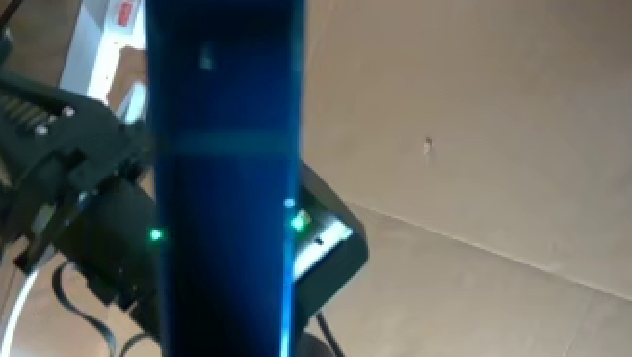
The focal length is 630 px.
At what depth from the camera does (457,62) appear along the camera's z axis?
0.932 meters

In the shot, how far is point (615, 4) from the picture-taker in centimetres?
91.7

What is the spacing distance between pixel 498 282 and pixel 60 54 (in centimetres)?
70.5

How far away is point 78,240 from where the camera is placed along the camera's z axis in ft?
0.988

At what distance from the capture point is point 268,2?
0.150 feet

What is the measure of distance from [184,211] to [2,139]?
28.1 cm

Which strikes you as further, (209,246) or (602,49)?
(602,49)

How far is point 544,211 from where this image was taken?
0.938 meters

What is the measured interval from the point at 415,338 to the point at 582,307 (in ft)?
0.791

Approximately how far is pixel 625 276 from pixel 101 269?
839 millimetres

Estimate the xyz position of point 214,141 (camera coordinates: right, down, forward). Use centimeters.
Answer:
(-0.8, -0.3, 4.7)

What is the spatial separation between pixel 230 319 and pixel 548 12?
3.140 feet

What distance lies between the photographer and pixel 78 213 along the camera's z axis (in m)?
0.299

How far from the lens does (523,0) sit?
922mm

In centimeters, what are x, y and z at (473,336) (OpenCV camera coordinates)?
(23.2, 23.8, 95.2)

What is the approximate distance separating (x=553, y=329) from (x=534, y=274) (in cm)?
8.5

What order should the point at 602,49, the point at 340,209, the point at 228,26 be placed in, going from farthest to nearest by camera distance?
the point at 602,49, the point at 340,209, the point at 228,26

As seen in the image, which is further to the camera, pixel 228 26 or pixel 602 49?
pixel 602 49

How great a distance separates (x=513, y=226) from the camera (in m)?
0.942

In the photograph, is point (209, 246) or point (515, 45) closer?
point (209, 246)

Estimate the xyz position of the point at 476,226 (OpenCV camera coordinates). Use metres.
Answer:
(0.231, 0.073, 0.945)

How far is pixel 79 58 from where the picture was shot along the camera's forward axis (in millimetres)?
478

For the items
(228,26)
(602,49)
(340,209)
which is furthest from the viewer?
(602,49)
